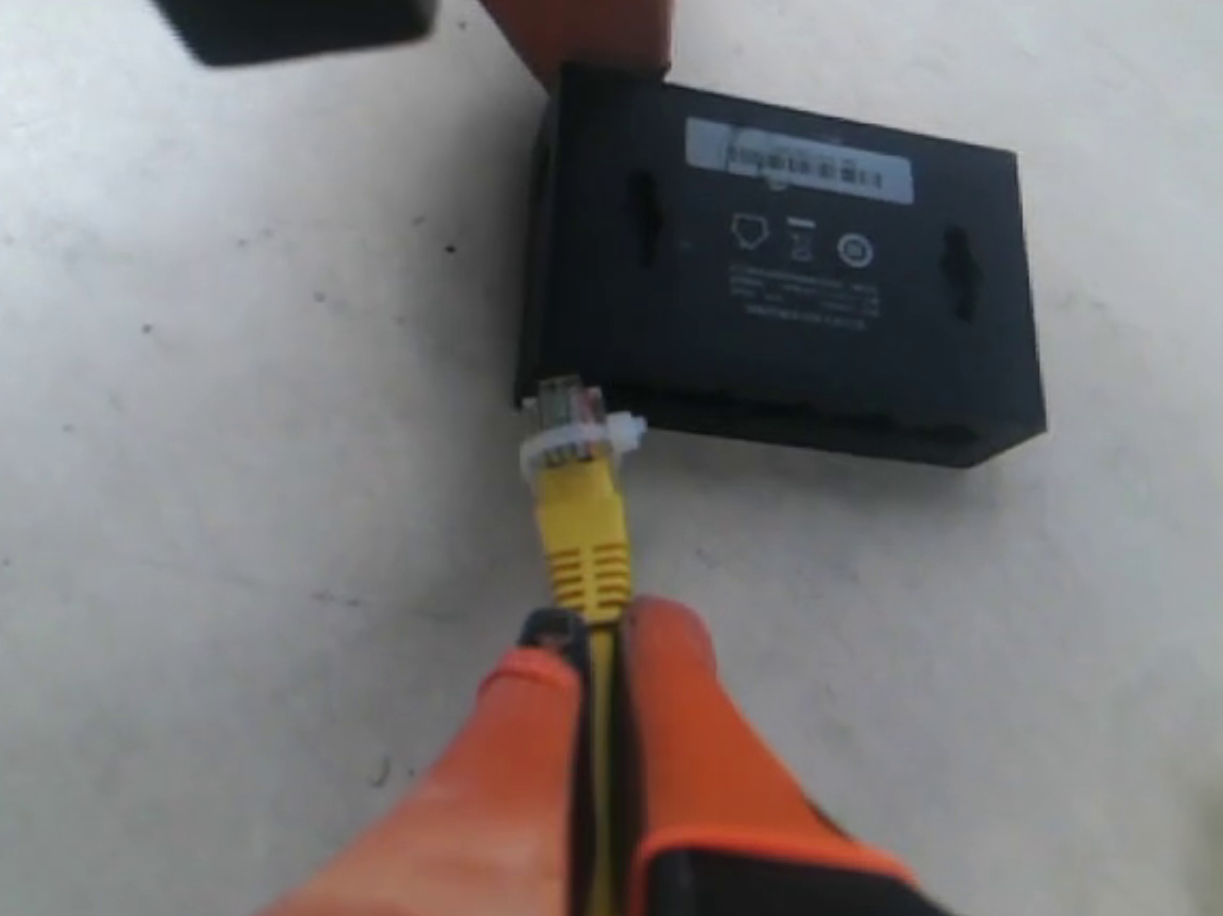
The physical width of the black network box at (763, 273) comes out to 5.5 centimeters.
From one end to the other, the black network box at (763, 273) is roughly 8.3 centimeters.
In the real scene, the black network box at (763, 273) and the white label at (787, 160) are separated by 2.2 centimeters, point to point.
Relative to the camera, the black network box at (763, 273) sits at a depth of 16.2 centimeters.
